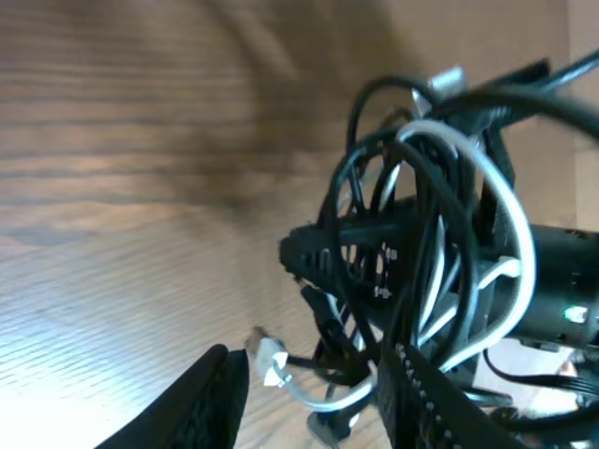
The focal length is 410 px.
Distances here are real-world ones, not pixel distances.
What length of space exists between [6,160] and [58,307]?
80 millimetres

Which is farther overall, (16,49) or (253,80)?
(253,80)

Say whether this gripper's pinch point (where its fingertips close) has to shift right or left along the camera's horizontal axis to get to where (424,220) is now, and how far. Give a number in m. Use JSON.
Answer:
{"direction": "right", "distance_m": 0.043}

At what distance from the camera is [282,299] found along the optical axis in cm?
31.7

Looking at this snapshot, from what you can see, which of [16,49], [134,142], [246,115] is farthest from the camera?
[246,115]

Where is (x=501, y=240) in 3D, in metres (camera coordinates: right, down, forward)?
(0.079, 0.006, 0.154)

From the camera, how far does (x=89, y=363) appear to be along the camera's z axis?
0.232m

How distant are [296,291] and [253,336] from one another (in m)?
0.051

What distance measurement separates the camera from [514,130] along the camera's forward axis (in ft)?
1.881

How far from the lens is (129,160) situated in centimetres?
24.1

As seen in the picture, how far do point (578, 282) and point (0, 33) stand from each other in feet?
0.949

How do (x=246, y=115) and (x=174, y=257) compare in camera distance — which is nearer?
(x=174, y=257)

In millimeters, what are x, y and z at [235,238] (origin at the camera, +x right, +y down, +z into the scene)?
(-45, 10, 289)

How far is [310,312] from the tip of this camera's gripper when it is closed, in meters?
0.244

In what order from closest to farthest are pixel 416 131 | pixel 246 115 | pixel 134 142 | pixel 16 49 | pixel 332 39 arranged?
pixel 416 131 < pixel 16 49 < pixel 134 142 < pixel 246 115 < pixel 332 39

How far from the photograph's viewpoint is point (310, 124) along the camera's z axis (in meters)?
0.328

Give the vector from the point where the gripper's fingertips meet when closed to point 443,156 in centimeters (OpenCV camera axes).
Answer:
(5.1, -5.9, 5.5)

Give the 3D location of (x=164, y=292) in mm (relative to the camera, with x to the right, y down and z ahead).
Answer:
(-85, 43, 257)

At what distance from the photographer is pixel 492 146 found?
0.537ft

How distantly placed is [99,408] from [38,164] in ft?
0.461

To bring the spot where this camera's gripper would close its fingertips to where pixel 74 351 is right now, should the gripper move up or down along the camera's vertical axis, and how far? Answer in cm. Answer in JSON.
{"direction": "down", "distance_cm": 3.6}

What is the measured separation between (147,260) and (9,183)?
0.264 feet

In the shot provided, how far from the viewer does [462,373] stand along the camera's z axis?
0.162 m

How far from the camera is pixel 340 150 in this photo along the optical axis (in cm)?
35.1

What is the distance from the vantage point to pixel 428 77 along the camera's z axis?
0.431 meters

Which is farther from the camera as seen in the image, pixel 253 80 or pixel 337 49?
pixel 337 49

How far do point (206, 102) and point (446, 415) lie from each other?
0.821ft
